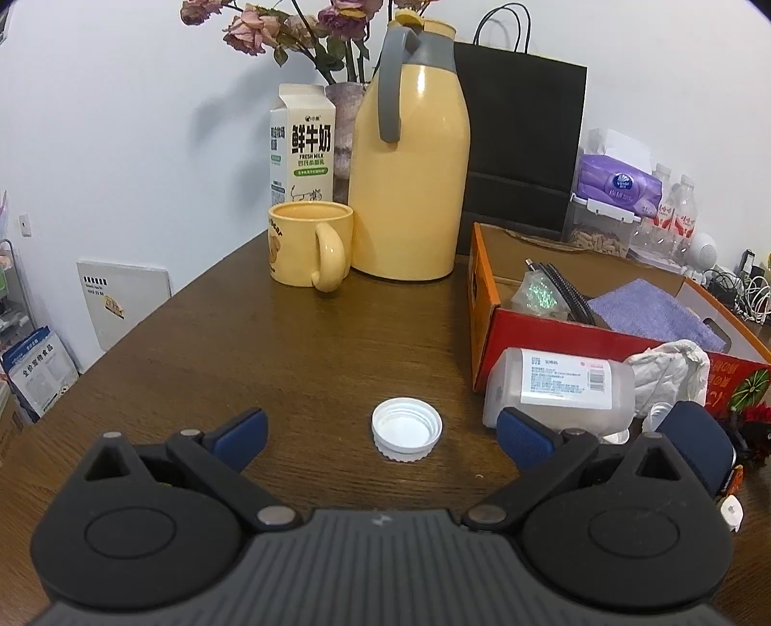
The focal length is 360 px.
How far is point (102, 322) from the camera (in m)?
0.89
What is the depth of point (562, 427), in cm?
17.4
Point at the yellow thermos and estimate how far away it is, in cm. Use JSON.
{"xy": [410, 169], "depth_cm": 35.0}
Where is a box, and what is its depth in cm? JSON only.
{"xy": [487, 318], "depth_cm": 23.2}
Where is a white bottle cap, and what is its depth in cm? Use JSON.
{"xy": [407, 429], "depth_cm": 19.6}
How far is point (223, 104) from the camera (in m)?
0.56
